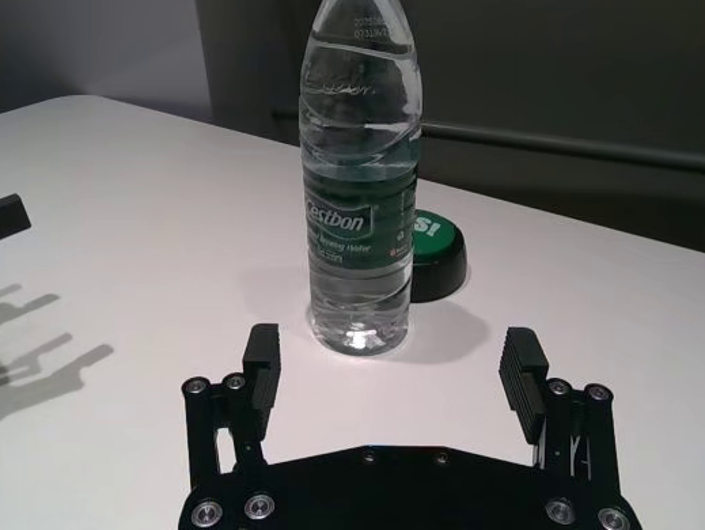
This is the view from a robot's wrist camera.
> depth check: the point at (148, 65) vs the small round green-and-black puck at (435, 250), which is farther
point at (148, 65)
> Does the point at (649, 474) lie beyond 60 cm of the camera?
No
> What distance is the point at (637, 114) from the camera at in cm? Number only.
84.2
> What distance is the point at (398, 205) from the camera at in cm? Number only.
27.5
> Next, the distance between the small round green-and-black puck at (435, 250) and the point at (501, 94). (in cm) Number only.
63.9
> From the camera's viewpoint, is the point at (200, 465) closer in than the point at (501, 94)?
Yes
